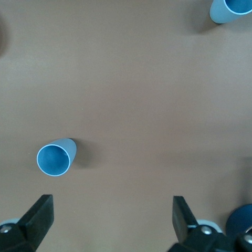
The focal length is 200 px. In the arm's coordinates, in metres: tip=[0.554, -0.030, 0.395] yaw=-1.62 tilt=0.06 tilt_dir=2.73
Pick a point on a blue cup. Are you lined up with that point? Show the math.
Blue cup: at (55, 157)
Spot straight below the gripper: (126, 123)
Error right in the picture ≈ -0.186 m
Error up in the picture ≈ -0.081 m
Picture right, in the arm's axes = (cos(yaw), sin(yaw)) = (cos(-1.62), sin(-1.62)) = (-0.049, -0.999)
Picture up, in the arm's axes = (-sin(yaw), cos(yaw)) = (0.999, -0.049)
Move = error right · picture right + error up · picture up = -0.186 · (-0.049, -0.999) + (-0.081) · (0.999, -0.049) = (-0.072, 0.190) m
Goal = tip + move = (0.554, -0.030) + (-0.072, 0.190) = (0.482, 0.160) m
Distance to move = √((-0.072)² + 0.190²) = 0.203 m
Lined up (within 0.02 m)? 0.203 ≥ 0.02, so no
